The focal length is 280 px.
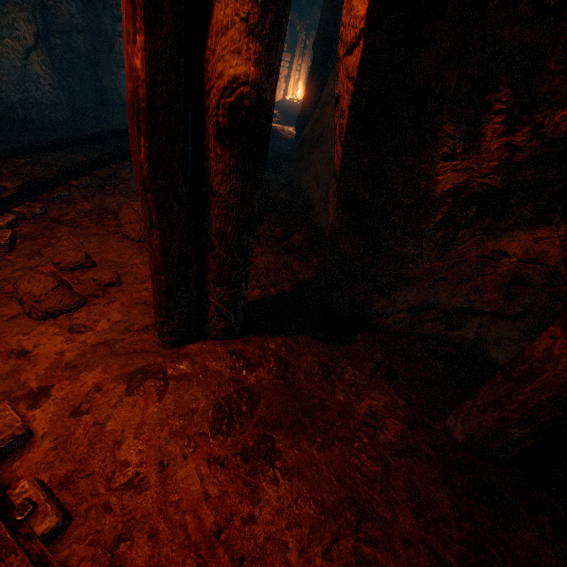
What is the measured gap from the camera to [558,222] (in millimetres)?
1712

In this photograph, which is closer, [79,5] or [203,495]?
[203,495]

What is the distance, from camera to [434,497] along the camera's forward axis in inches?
53.5

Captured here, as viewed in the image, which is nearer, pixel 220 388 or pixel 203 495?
pixel 203 495

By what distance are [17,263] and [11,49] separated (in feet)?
14.5

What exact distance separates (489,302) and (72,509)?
2.70m

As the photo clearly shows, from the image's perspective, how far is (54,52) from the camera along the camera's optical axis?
17.2 ft

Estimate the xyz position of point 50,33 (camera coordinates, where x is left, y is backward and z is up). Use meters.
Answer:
(4.16, -5.07, 4.48)

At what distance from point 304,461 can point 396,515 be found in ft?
1.52

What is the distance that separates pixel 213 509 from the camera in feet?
3.99

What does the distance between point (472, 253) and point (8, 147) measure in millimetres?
5113

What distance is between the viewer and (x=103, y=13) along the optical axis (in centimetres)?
514

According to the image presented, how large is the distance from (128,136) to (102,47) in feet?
7.45

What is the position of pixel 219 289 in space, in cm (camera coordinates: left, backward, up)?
(35, -154, -3)

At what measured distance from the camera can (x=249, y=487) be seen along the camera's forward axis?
4.28ft

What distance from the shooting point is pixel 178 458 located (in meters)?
1.31

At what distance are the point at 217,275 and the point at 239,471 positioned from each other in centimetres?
96

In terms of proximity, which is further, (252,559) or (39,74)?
(39,74)

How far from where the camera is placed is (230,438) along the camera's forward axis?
1425 millimetres

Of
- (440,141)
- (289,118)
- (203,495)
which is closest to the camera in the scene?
(203,495)

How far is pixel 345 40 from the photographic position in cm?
173

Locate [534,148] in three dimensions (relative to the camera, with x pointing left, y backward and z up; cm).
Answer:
(-121, -137, 65)

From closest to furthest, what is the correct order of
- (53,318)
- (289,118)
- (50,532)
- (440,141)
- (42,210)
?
(50,532)
(440,141)
(53,318)
(42,210)
(289,118)
